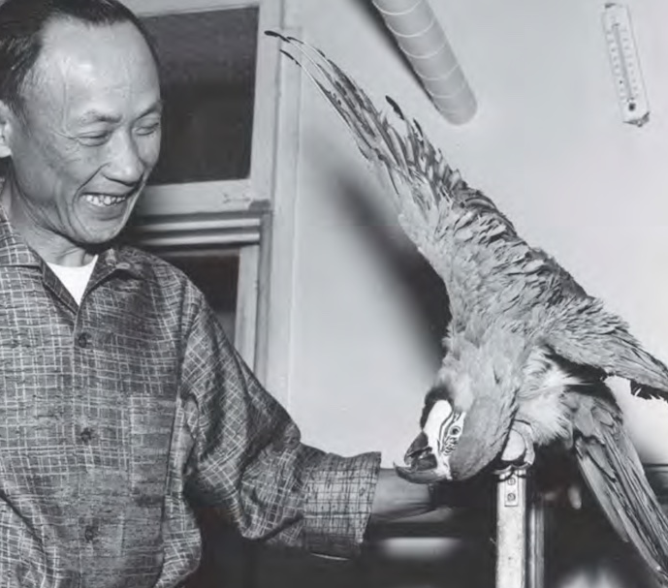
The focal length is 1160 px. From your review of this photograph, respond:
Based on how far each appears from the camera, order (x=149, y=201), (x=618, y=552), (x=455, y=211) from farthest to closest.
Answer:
1. (x=149, y=201)
2. (x=618, y=552)
3. (x=455, y=211)

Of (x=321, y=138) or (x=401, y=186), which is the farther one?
(x=321, y=138)

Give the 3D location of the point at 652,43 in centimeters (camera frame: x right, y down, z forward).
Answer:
(56, -44, 203)

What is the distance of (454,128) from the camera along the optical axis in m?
2.10

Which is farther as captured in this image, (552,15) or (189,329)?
(552,15)

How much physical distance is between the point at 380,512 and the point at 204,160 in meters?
1.05

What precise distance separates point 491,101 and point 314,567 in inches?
35.0

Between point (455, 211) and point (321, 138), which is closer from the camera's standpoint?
point (455, 211)

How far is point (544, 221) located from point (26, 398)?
1.02 metres

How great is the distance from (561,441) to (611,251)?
61 centimetres

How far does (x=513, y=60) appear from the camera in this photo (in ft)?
6.88

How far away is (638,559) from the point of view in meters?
1.87

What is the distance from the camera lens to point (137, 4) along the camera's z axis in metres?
2.35

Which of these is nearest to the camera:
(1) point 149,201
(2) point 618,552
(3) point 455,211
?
(3) point 455,211

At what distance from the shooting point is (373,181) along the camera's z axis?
6.99ft

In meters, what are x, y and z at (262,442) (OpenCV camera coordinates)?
(-0.10, 0.20, 1.57)

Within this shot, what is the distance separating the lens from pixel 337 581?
2020 millimetres

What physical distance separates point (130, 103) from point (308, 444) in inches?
35.0

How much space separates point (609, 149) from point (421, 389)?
530 mm

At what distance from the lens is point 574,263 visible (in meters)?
1.99

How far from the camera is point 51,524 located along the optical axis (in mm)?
1316

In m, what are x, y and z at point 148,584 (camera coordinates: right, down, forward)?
(-0.22, 0.35, 1.40)

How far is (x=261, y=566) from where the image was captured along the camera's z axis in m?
2.05
